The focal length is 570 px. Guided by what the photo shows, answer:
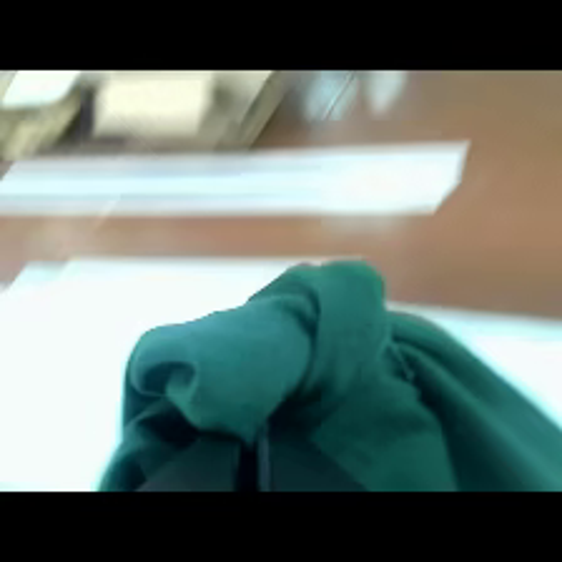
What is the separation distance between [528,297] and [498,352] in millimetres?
100

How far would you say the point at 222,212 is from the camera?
3.189 ft

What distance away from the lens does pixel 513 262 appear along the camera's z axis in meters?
0.727

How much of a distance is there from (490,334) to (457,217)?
21.4 cm

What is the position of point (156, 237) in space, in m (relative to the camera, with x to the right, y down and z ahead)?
(-0.150, -0.129, 0.988)

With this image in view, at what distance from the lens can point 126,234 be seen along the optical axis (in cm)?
102.1

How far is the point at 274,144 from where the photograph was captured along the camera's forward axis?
101.8 cm

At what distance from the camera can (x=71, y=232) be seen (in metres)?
1.079

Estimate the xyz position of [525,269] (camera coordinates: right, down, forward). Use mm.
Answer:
(349, -53, 715)

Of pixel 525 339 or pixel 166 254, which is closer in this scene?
pixel 525 339

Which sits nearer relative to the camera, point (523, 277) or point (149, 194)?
point (523, 277)

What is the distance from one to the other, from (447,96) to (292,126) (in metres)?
0.262

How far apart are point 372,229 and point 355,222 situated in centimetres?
3.3

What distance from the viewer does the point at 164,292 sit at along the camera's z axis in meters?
0.883

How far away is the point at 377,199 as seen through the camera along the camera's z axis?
0.867 metres

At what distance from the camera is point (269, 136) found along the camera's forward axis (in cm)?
103.1

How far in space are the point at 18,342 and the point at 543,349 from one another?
29.38 inches

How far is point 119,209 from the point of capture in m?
1.068

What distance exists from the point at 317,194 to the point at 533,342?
0.412 m

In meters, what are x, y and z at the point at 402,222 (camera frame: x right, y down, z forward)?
(0.228, -0.130, 0.827)
